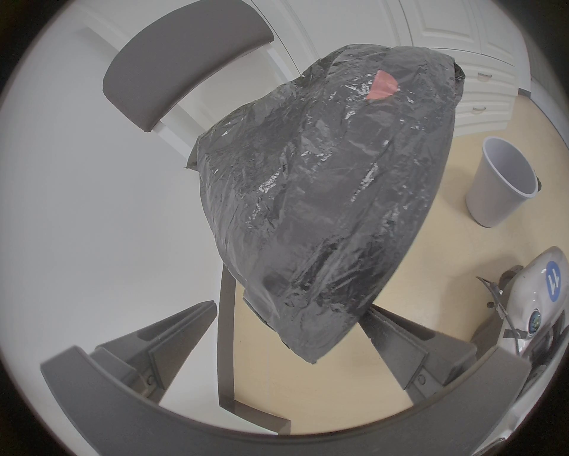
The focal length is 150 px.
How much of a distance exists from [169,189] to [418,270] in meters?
0.962

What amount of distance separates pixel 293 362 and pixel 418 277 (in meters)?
0.523

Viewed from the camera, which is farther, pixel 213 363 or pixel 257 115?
pixel 213 363

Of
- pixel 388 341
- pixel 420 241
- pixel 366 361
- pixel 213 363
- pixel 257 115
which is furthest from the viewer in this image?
pixel 213 363

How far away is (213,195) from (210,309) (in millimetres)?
136

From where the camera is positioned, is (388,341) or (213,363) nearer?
(388,341)

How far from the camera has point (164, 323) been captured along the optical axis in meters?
0.054

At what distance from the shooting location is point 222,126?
0.236 m

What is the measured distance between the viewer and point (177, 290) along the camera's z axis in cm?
49.3

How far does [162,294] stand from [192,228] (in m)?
0.305

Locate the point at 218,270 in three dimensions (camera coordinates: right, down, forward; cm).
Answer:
(-32.0, 20.0, 70.6)

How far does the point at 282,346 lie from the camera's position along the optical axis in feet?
1.661

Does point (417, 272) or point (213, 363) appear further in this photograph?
point (213, 363)

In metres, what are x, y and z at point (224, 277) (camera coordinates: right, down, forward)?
(-0.296, 0.241, 0.715)

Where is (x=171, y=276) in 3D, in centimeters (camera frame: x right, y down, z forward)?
(-42.6, 17.8, 48.8)

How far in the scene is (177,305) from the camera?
0.472 m

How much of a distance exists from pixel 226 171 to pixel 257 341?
0.677 metres

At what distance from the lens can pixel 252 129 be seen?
206 millimetres

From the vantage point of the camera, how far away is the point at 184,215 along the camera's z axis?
602 mm

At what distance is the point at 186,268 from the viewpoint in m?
0.556

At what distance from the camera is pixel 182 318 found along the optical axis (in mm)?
63

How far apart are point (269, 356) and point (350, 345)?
1.067 feet

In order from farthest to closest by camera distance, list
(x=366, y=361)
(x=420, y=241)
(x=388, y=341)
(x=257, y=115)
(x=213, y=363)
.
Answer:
1. (x=213, y=363)
2. (x=420, y=241)
3. (x=366, y=361)
4. (x=257, y=115)
5. (x=388, y=341)
